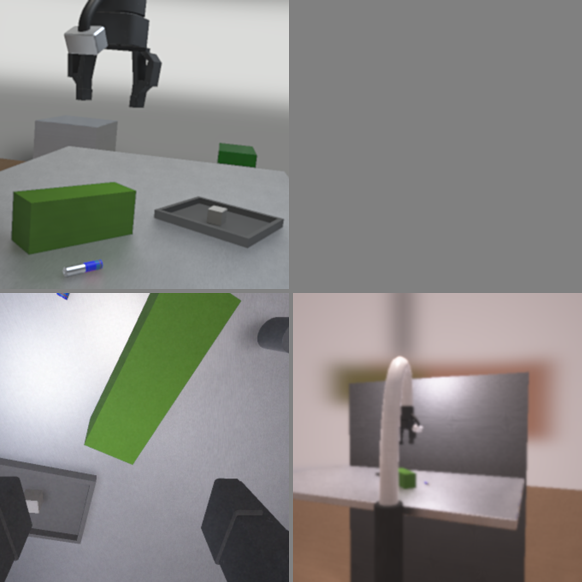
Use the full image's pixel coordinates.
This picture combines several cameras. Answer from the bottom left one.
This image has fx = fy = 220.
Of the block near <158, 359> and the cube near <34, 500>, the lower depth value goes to the block.
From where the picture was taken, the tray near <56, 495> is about 30 cm away.
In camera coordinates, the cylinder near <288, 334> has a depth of 20 cm.
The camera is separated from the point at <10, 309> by 19 cm.
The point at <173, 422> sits 27 cm from the camera.
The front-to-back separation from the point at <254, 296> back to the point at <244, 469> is 10 cm.
